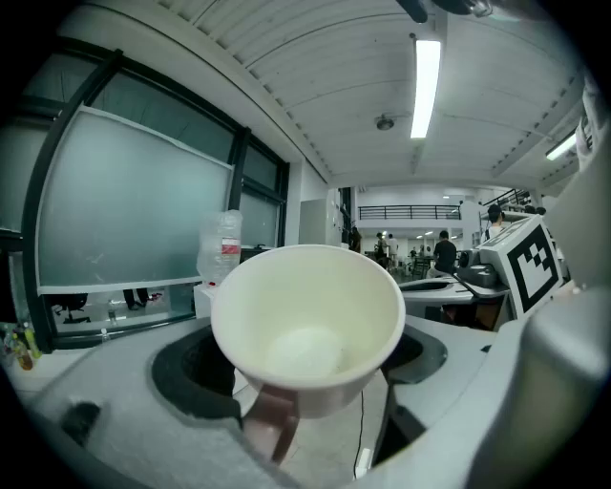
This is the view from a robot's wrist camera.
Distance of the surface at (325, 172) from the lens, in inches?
108 in
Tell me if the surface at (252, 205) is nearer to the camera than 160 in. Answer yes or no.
yes
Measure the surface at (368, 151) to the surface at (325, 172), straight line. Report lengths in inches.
37 in
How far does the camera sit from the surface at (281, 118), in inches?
56 in
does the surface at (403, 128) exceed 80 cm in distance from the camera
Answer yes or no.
yes
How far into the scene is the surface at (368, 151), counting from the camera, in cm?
208 cm
